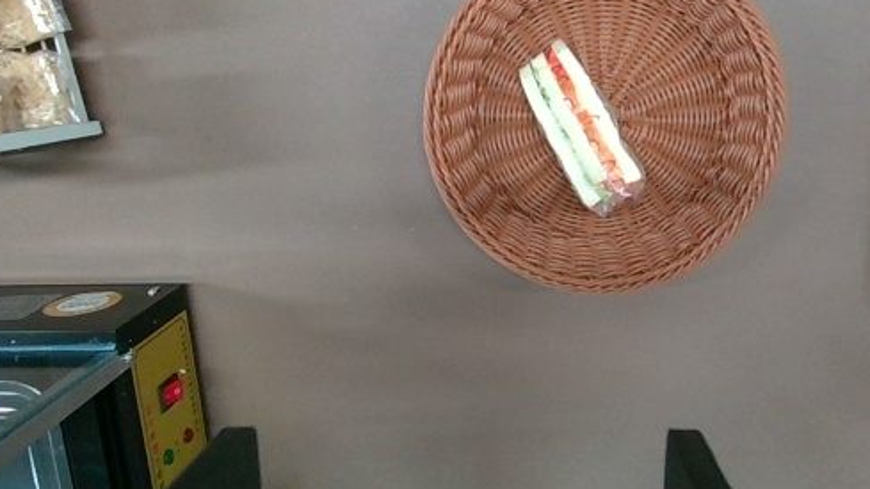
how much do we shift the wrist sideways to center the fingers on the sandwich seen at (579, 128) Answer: right 6.0 centimetres
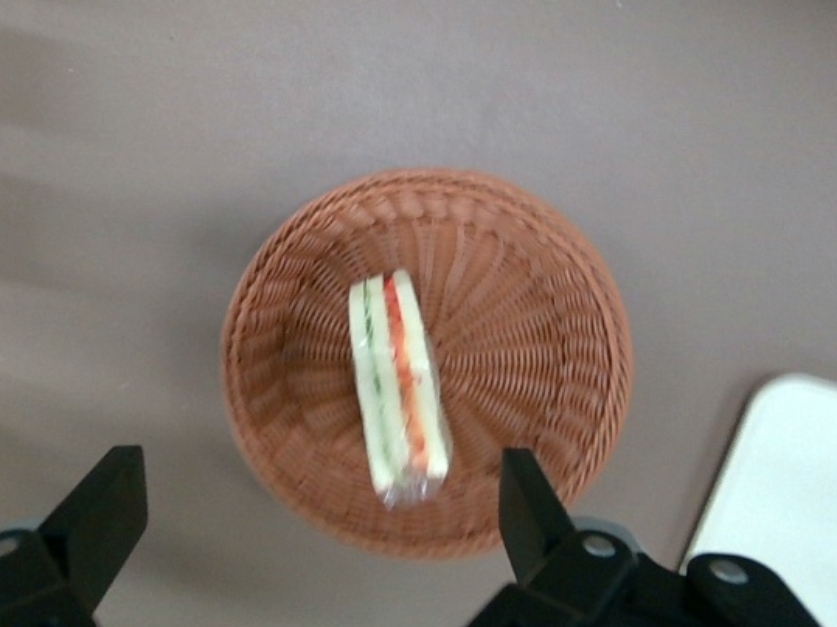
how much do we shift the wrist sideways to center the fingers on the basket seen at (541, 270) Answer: right 14.0 centimetres
